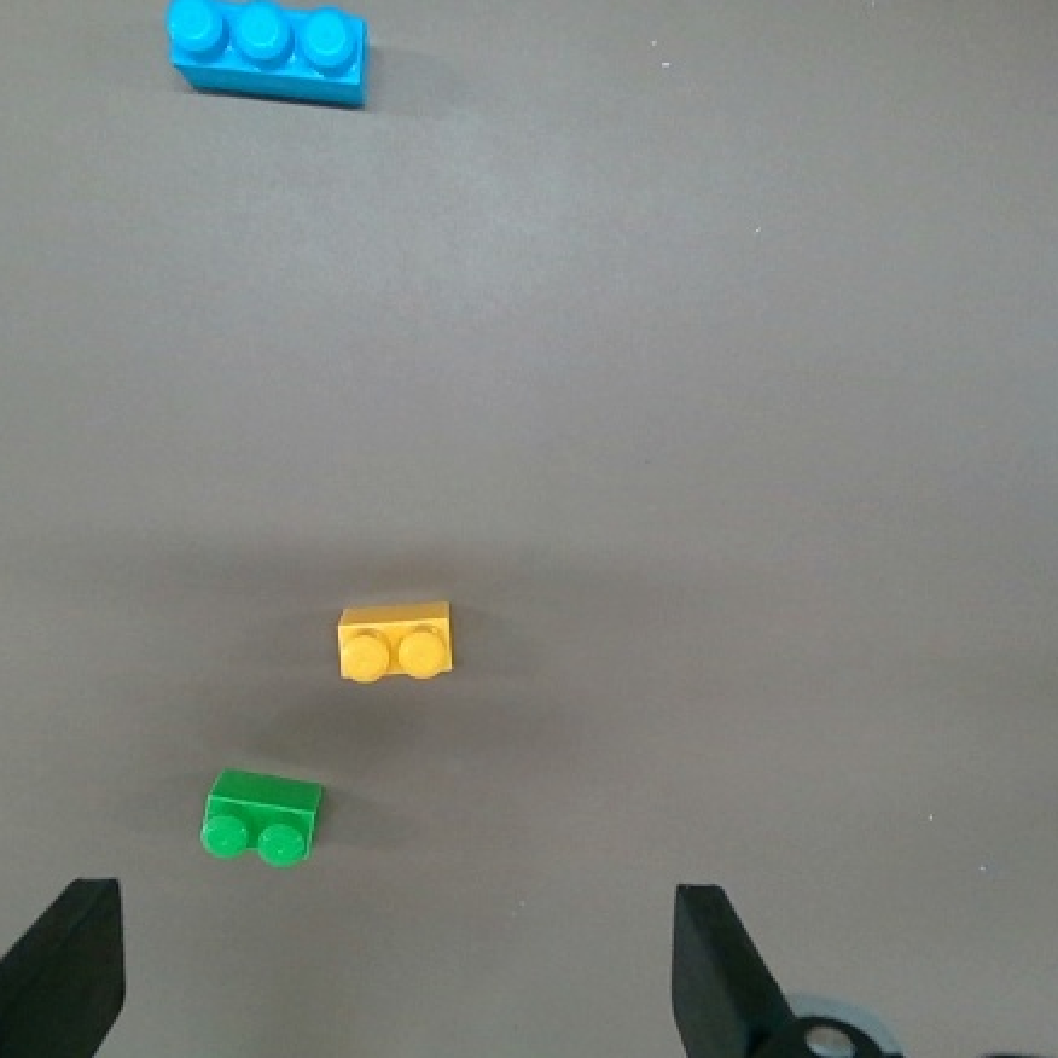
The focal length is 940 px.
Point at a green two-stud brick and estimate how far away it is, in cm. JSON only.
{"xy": [264, 817], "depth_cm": 53.1}
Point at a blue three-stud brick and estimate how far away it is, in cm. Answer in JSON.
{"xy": [266, 44], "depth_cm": 44.5}
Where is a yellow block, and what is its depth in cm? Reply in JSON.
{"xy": [399, 646], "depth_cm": 50.7}
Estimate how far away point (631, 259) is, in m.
0.520
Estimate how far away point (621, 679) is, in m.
0.568
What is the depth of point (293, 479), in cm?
53.7
